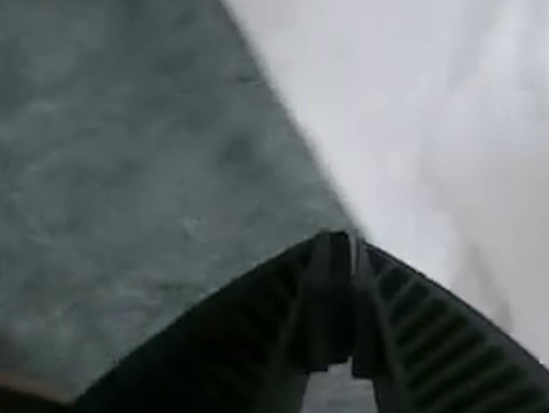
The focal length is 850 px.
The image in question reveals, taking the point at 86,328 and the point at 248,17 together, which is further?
the point at 86,328

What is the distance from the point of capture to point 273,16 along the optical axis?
0.153 meters

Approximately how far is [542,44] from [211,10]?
6.0cm

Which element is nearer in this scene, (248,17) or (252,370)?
(252,370)

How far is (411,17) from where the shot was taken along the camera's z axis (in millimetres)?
146

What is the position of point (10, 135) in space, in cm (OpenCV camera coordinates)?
(-5.5, -1.5, 19.1)

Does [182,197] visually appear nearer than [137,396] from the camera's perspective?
No

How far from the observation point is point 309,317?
12.0cm

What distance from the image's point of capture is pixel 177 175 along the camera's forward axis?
0.186 m

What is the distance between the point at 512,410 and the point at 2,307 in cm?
16.6

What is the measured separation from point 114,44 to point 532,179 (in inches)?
3.33

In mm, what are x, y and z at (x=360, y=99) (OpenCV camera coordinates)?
(16, -20, 160)

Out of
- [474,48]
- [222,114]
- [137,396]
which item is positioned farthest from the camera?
[222,114]

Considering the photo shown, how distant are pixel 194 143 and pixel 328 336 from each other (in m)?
0.069

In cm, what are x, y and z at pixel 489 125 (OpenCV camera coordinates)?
(4.0, -1.5, 15.6)

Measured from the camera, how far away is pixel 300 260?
0.127 metres

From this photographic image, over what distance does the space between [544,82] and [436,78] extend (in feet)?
0.064

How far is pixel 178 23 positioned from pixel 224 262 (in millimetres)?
62

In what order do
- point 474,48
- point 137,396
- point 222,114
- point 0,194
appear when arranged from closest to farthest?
point 137,396
point 474,48
point 222,114
point 0,194

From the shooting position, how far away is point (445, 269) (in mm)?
183

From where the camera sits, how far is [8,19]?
170 millimetres

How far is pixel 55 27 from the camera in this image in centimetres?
16.8

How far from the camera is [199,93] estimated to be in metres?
0.170
